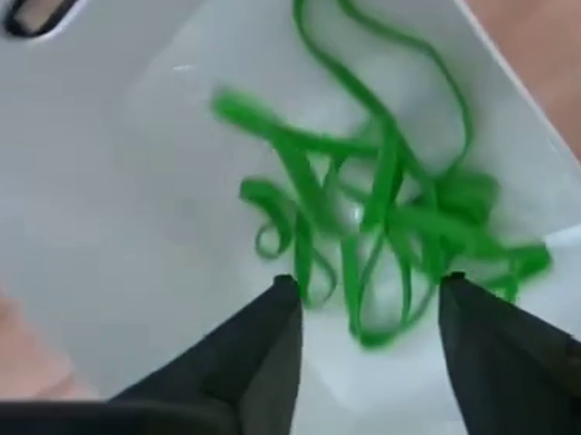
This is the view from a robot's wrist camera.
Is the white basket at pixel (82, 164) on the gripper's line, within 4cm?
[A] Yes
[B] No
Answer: [B]
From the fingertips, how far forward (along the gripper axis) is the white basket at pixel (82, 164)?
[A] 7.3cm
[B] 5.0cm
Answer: [A]
